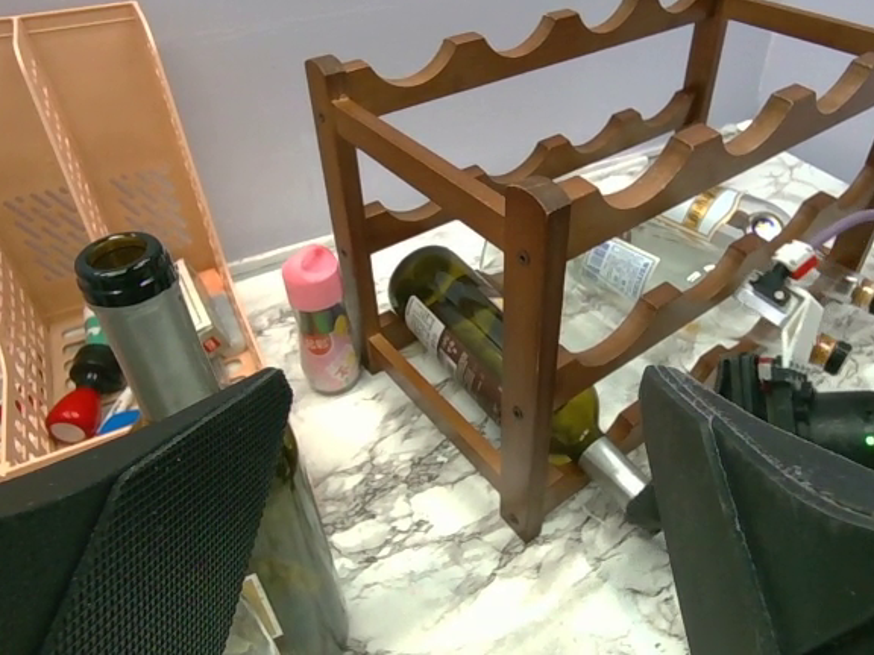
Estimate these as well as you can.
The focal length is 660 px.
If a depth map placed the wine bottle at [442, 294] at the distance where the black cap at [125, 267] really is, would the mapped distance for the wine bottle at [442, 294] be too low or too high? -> too low
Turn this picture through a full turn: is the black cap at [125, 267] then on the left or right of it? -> left
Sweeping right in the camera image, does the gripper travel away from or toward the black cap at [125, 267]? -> away from
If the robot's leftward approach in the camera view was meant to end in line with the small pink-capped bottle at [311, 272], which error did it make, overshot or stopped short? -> stopped short
